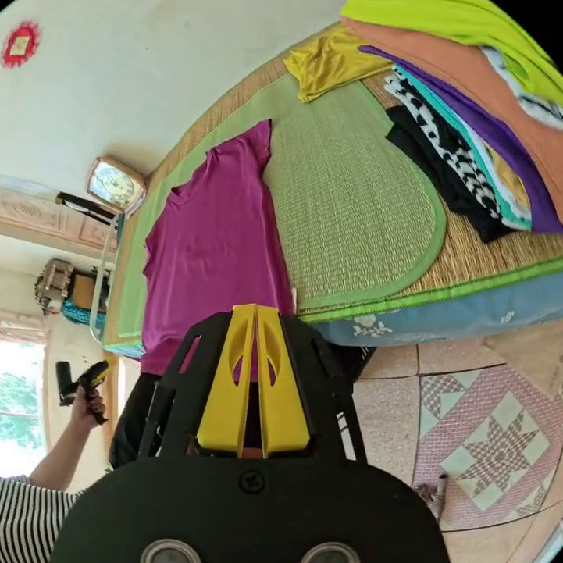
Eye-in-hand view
[INFO] pixel (95, 252) depth value: 1775 mm
[INFO] pixel (404, 434) depth value: 528 mm
[INFO] pixel (333, 230) depth value: 288 mm
[INFO] pixel (364, 494) depth value: 36 mm
[INFO] pixel (87, 335) depth value: 2193 mm
